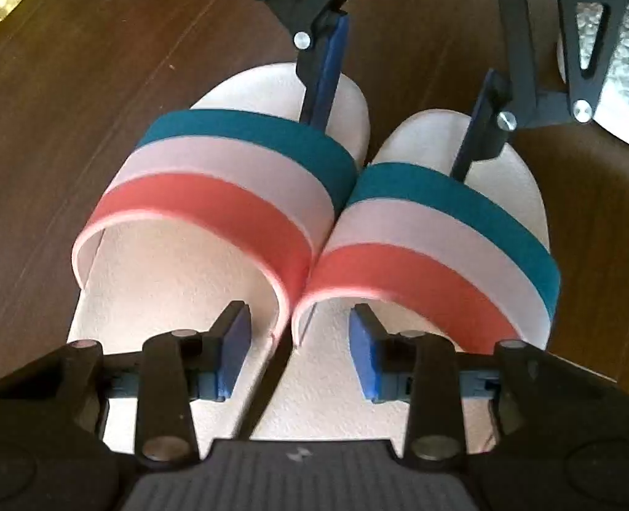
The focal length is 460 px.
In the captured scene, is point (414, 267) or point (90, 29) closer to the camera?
point (414, 267)

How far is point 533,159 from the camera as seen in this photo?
19.5 cm

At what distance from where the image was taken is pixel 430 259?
0.125 metres

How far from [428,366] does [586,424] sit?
0.113 ft

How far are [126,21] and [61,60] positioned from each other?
1.74 inches

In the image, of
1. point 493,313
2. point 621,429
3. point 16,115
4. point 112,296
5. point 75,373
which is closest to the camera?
point 621,429

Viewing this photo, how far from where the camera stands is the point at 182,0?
223 millimetres

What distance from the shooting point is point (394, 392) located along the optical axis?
0.343 ft

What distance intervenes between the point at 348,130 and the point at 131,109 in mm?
107

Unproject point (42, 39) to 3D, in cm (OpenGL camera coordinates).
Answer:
(-16.8, 12.8, -22.3)

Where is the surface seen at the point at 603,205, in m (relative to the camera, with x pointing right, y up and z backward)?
(0.137, 0.020, -0.187)

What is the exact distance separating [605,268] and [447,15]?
0.154m

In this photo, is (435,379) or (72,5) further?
(72,5)

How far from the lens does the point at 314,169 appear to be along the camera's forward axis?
15.5 centimetres

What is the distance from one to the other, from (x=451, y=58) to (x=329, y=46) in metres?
0.081

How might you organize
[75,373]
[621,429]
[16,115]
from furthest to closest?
[16,115], [75,373], [621,429]

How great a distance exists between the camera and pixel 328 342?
0.162 metres

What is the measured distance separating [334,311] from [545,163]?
0.122 metres

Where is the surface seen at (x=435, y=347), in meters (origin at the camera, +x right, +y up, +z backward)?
(0.026, -0.020, -0.096)

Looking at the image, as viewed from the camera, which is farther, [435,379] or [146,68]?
[146,68]

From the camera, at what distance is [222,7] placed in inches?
8.68

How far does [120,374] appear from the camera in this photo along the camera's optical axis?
3.58 inches

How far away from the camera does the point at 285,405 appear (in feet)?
0.516
